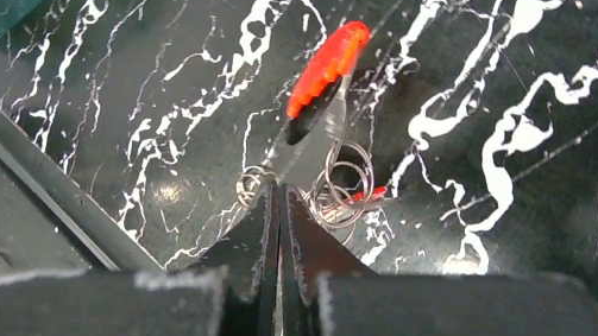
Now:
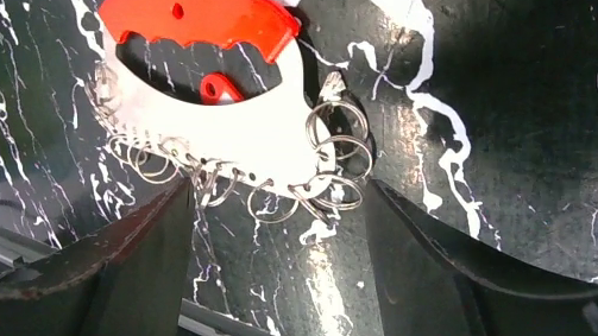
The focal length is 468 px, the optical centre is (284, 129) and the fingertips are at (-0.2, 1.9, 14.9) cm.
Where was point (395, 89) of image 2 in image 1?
[459, 223]
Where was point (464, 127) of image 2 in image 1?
[487, 268]
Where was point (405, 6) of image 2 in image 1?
[501, 185]
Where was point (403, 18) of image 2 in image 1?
[494, 190]
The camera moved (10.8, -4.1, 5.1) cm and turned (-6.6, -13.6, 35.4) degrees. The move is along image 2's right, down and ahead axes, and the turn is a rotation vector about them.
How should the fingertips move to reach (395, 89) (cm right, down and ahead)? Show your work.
Match in image 1: (459, 223)
Lens distortion: small
Without the rotation = (459, 223) rotated by (6.6, 13.6, -35.4) degrees = (603, 10)
Parallax in x = 603 - 395 = 208 px
Pixels from centre = 603 - 284 = 319 px
Depth = (focal length × move right - pixels from centre × move ahead) / parallax = (468 × 10.8 - 319 × 5.1) / 208 = (5054.4 - 1626.9) / 208 = 3427.5 / 208 = 16.5 cm
Right of the camera = (x - centre x) × depth / focal length = (395 - 284) × 16.5 / 468 = 3.9 cm
Down from the camera = (y - centre y) × depth / focal length = (89 - 129) × 16.5 / 468 = -1.4 cm
Offset = (right, down, depth) - fingertips = (3.9, -1.4, 16.5) - (-0.2, 1.9, 14.9) = (4.1, -3.3, 1.6) cm
If I closed now, would that point be between the fingertips? no
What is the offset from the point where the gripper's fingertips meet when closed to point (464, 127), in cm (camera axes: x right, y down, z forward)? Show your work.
Match in image 1: (487, 268)
Lens distortion: small
Without the rotation = (487, 268) rotated by (6.6, 13.6, -35.4) degrees = (663, 32)
Parallax in x = 663 - 464 = 199 px
Pixels from centre = 663 - 284 = 379 px
Depth = (focal length × move right - pixels from centre × move ahead) / parallax = (468 × 10.8 - 379 × 5.1) / 199 = (5054.4 - 1932.9) / 199 = 3121.5 / 199 = 15.7 cm
Right of the camera = (x - centre x) × depth / focal length = (464 - 284) × 15.7 / 468 = 6.0 cm
Down from the camera = (y - centre y) × depth / focal length = (127 - 129) × 15.7 / 468 = -0.1 cm
Offset = (right, down, depth) - fingertips = (6.0, -0.1, 15.7) - (-0.2, 1.9, 14.9) = (6.2, -2.0, 0.8) cm
If I closed now, would that point be between the fingertips? no
